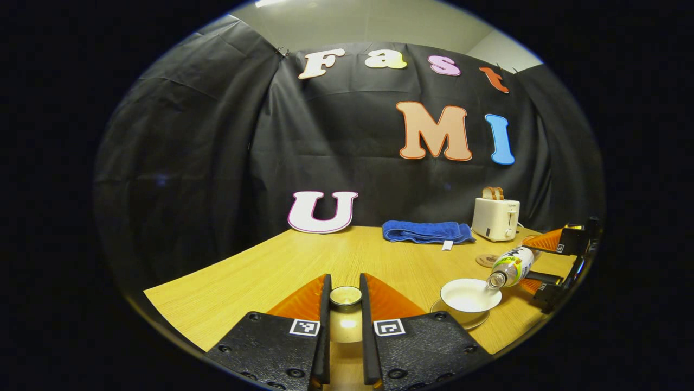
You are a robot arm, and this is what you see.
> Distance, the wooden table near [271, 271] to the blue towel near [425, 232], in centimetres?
53.6 cm
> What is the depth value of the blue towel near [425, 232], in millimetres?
592 mm
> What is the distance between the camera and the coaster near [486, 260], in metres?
0.337 m
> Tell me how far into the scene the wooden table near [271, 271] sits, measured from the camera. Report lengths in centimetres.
30.0 cm
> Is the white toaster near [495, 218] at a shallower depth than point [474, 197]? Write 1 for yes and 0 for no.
1
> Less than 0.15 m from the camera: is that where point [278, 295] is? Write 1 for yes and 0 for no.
0
